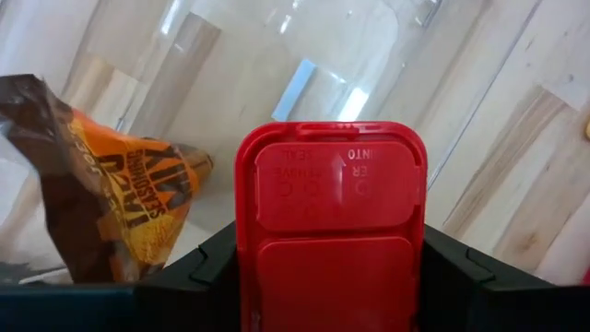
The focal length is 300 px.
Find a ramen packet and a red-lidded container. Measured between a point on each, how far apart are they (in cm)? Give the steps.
Ramen packet: pixel (112, 183), depth ≈ 10.5 cm
Red-lidded container: pixel (330, 175), depth ≈ 7.0 cm
Gap across the image ≈ 7.4 cm
Depth gap = 10.5 − 7.0 = 3.5 cm
Distance = √(gap across the image² + depth gap²) = √(7.4² + 3.5²) = 8.2 cm
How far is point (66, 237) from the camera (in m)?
0.079
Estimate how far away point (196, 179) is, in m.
0.165
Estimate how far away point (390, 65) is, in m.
0.195
